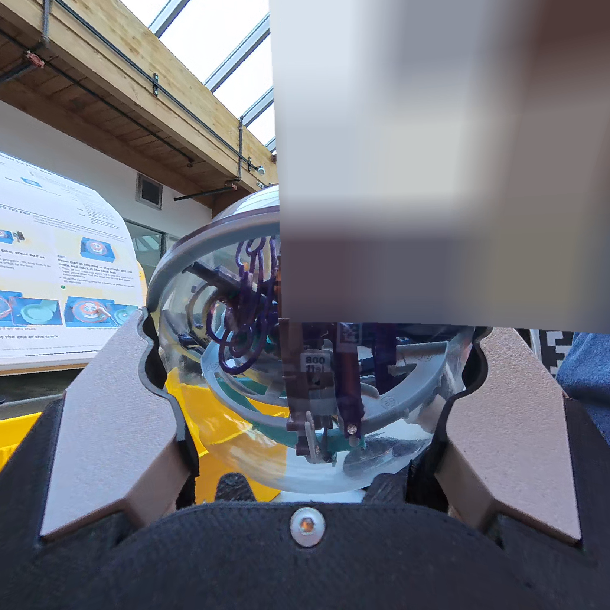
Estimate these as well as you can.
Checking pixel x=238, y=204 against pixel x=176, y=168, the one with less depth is pixel x=238, y=204.
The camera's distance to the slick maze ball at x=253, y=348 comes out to 12 centimeters.
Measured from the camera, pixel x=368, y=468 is 13 centimeters away.
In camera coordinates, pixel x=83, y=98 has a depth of 360 centimeters.
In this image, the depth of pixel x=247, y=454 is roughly 13 centimeters.
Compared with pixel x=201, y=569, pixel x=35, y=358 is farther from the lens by 39 centimeters.
